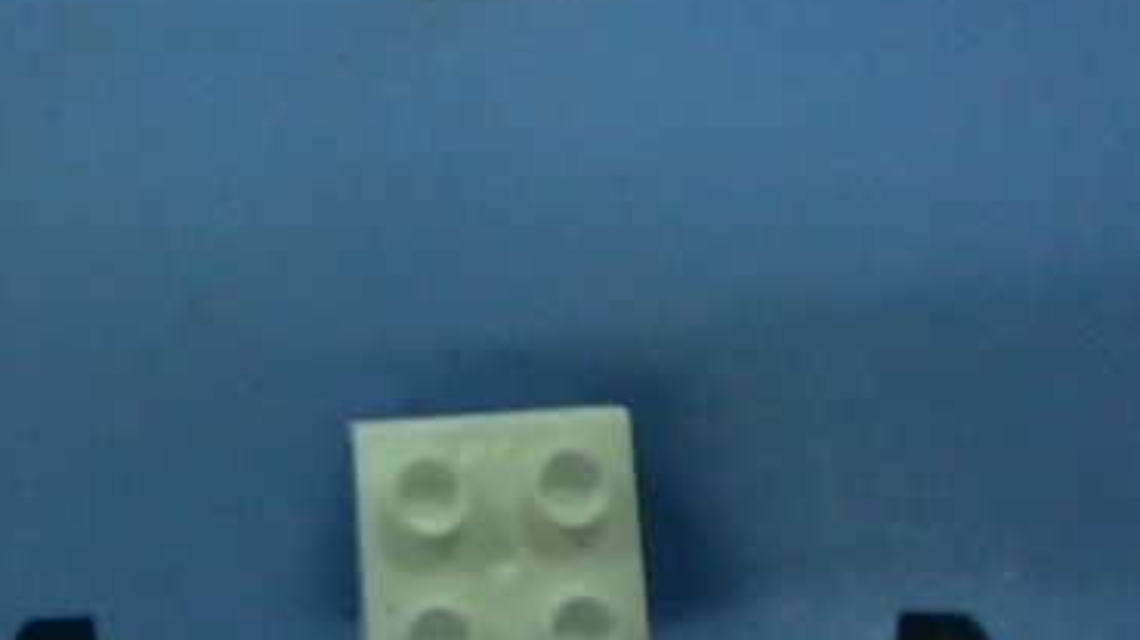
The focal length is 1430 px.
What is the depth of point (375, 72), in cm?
19.9
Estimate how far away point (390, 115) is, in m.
0.20
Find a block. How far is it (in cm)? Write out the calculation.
Location: (498, 520)
Opposite edges: (363, 569), (640, 550)
Size in pixels = sqrt((640 - 363)**2 + (569 - 550)**2) = 278 px
Real size ~ 3.3 cm
Depth = focal length * real size / size in pixels = 1430 * 3.3 / 278 = 17.0 cm
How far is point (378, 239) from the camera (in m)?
0.20
